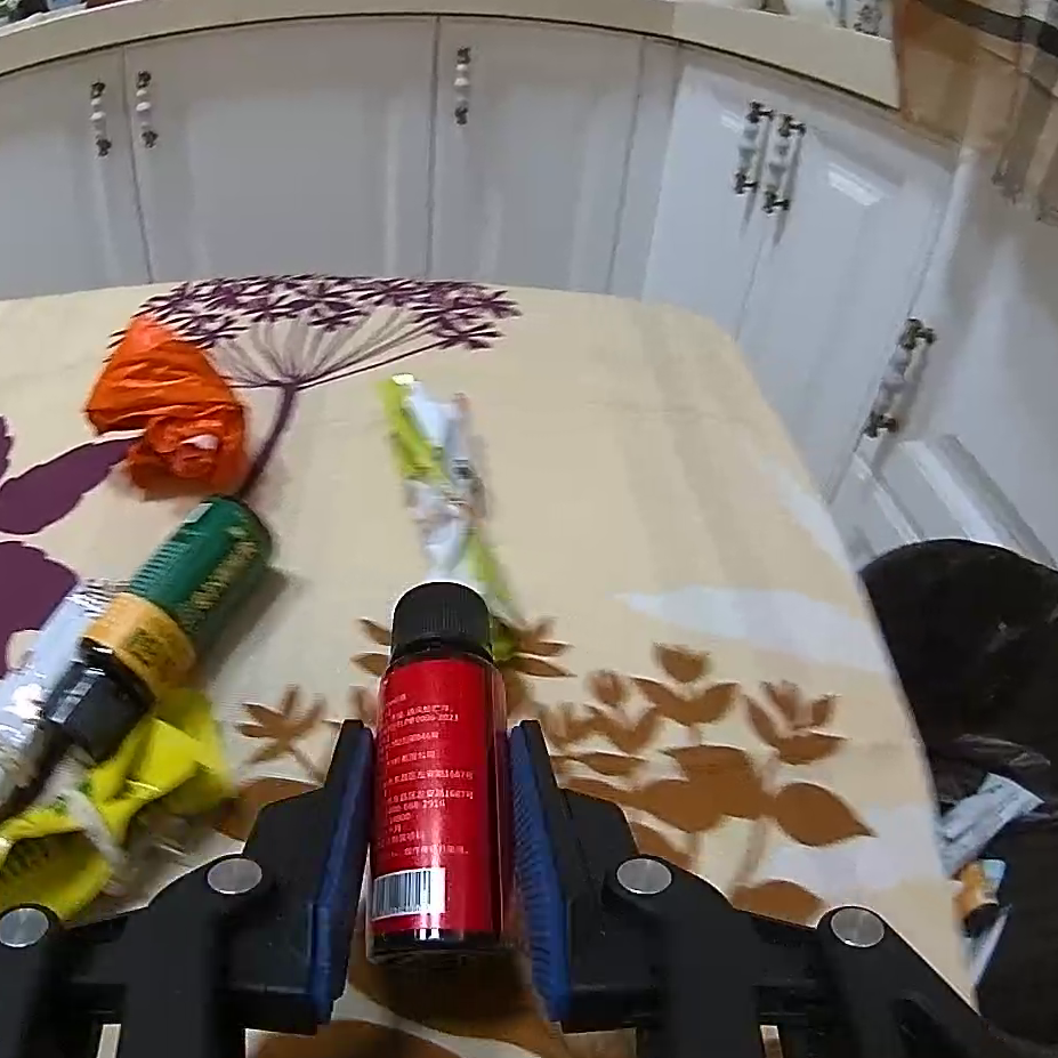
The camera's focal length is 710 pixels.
Of the small red bottle seen at (437,897) and the orange bag seen at (158,387), the one with the larger depth is the orange bag.
A grasp on the small red bottle seen at (437,897) requires a jaw opening of about 0.021m.
Taking depth into account, the orange bag seen at (158,387) and the small red bottle seen at (437,897) are 0.154m apart.
